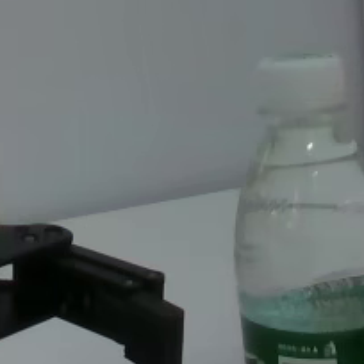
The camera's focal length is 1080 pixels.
Relative to the camera, the spot at pixel [363, 330] sits at a depth of 40cm.
Relative to the camera, the bottle located at [316, 336] sits at a depth of 40cm.
Relative to the camera, the spot at pixel [31, 57] sits at a depth of 86cm.
Relative to the camera, the spot at pixel [359, 29] sits at a depth of 96cm.
Relative to the camera, the spot at pixel [120, 173] sits at a depth of 91cm.
Relative to the camera, the spot at pixel [4, 8] sits at a depth of 84cm.
